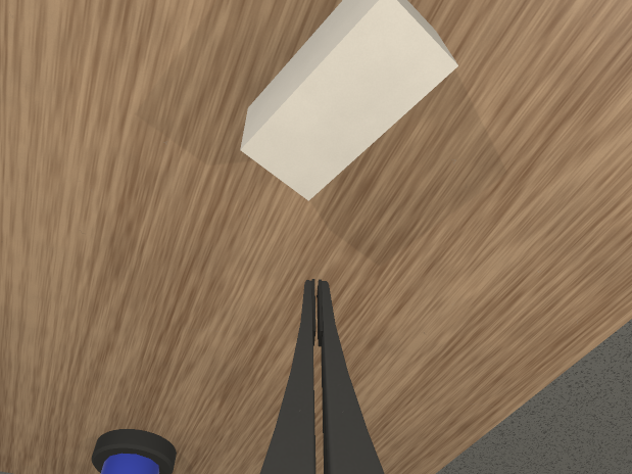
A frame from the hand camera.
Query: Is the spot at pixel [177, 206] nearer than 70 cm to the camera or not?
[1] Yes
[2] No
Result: 1
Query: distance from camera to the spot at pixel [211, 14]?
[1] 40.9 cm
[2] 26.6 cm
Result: 2
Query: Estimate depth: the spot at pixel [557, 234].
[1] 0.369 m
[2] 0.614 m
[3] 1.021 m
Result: 1
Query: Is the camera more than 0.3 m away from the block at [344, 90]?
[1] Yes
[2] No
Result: 2
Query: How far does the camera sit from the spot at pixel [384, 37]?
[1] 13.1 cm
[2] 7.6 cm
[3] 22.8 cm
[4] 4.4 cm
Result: 3
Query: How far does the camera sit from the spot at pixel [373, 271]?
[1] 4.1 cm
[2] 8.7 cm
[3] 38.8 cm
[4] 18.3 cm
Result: 3
